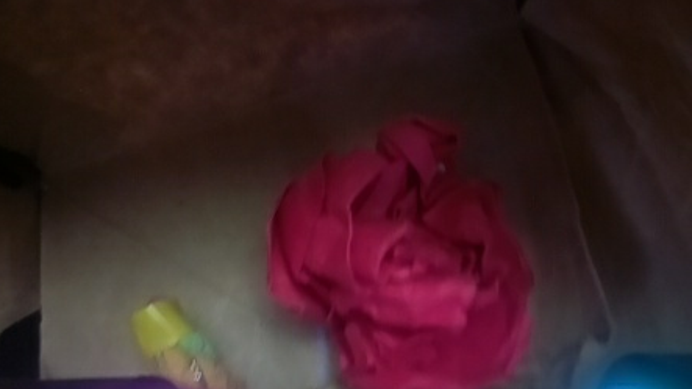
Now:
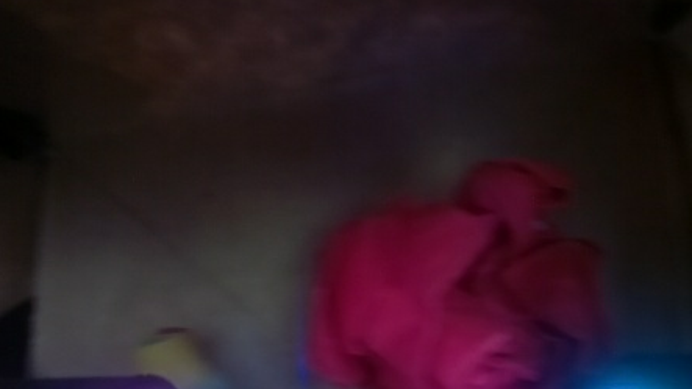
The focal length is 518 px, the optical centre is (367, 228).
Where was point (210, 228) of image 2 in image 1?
[185, 229]
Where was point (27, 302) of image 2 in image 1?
[34, 314]
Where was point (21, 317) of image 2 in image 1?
[29, 327]
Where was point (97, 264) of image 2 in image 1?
[92, 272]
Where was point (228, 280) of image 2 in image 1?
[205, 269]
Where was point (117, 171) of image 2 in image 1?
[103, 193]
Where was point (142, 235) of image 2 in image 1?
[129, 242]
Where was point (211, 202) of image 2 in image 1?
[184, 207]
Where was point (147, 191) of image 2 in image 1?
[129, 206]
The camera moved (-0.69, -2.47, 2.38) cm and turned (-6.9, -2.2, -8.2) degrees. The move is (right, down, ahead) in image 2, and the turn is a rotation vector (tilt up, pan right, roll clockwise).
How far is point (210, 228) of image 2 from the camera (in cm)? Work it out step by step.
In image 1: (185, 229)
Lens distortion: small
Corrected for the turn = (185, 229) rotated by (6.9, 2.2, 8.2) degrees = (211, 142)
Disparity in y = 142 − 228 = -86 px
Pixels from centre = 142 − 228 = -86 px
Depth = (focal length × move down − pixels from centre × move ahead) ÷ disparity = (518 × (-2.47) − (-86) × 2.38) ÷ (-86) = (-1279.46 − (-204.68)) ÷ (-86) = -1074.78 ÷ (-86) = 12.5 cm
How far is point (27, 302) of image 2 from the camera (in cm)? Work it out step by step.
In image 1: (34, 314)
Lens distortion: too large to triangulate
Depth ≈ 12.3 cm
